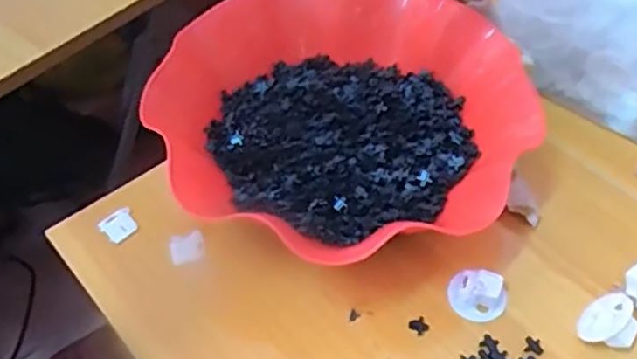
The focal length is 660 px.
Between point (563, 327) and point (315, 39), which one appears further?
point (315, 39)

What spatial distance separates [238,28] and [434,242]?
18.5 centimetres

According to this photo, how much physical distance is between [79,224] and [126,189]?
34 mm

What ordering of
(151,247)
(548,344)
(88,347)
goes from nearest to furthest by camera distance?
(548,344) < (151,247) < (88,347)

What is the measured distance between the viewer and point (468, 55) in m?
0.423

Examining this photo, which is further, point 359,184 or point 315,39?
point 315,39

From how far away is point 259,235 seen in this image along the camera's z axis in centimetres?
39.4

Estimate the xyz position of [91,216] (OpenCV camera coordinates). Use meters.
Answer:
(-0.137, 0.022, 0.403)

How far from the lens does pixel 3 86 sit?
1.538 ft

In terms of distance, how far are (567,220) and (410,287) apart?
0.109 meters

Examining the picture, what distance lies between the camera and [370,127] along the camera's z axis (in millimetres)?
424

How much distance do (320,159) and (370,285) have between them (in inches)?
3.18

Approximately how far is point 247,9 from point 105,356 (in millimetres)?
538

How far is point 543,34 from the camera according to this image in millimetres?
434

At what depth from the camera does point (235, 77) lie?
443 mm

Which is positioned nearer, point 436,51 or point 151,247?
point 151,247

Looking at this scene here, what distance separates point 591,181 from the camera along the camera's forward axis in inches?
16.50

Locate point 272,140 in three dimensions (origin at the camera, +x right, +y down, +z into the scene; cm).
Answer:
(-2.8, -2.4, 40.3)

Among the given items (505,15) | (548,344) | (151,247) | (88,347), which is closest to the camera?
(548,344)

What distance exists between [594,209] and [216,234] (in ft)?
0.764

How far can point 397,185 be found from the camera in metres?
0.396

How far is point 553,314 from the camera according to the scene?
1.203ft

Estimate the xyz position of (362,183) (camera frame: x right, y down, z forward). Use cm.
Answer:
(2.6, 0.3, 40.1)
